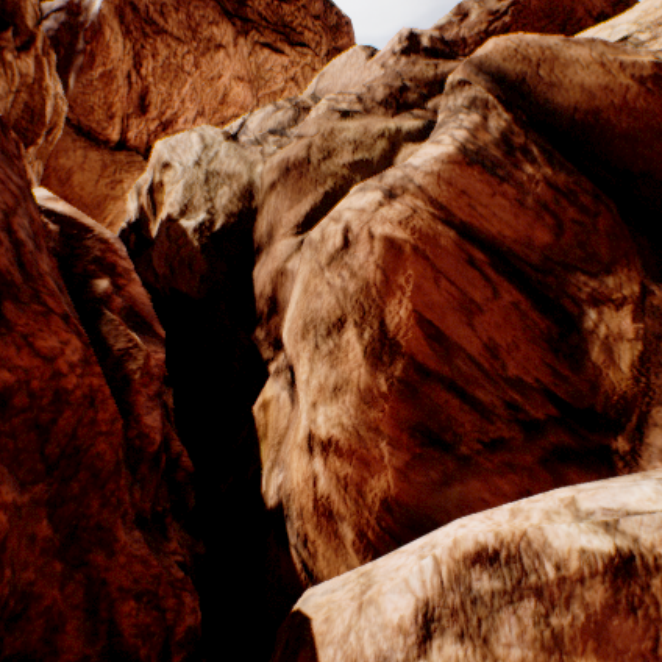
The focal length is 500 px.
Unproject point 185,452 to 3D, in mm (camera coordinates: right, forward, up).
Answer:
(-2233, 7661, -1890)

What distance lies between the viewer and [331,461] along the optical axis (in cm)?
548

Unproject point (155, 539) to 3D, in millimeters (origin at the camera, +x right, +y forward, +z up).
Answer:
(-1988, 5582, -2386)

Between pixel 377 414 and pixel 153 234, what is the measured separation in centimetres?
897

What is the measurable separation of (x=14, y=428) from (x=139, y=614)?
2.07 meters

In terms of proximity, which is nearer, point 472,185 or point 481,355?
point 481,355

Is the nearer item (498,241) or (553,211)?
(498,241)

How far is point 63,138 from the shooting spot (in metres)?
26.0

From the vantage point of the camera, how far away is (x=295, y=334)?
264 inches

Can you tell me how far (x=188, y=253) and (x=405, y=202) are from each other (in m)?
5.36

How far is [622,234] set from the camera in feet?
24.6

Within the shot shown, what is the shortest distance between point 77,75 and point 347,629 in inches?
1158

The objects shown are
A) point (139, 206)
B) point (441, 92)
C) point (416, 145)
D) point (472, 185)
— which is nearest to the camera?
point (472, 185)

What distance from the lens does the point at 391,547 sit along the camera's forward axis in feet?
16.8

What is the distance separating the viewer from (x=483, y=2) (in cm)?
5408

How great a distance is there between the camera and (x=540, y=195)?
25.0ft

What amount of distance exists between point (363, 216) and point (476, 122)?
3.19 meters

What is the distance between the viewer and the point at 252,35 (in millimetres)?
30110

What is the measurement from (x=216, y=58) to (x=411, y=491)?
29134 millimetres

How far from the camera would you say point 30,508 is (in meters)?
3.41

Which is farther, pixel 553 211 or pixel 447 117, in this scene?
pixel 447 117

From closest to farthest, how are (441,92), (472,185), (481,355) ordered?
(481,355), (472,185), (441,92)

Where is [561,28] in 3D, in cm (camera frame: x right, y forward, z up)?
(2345, 5252, 3029)
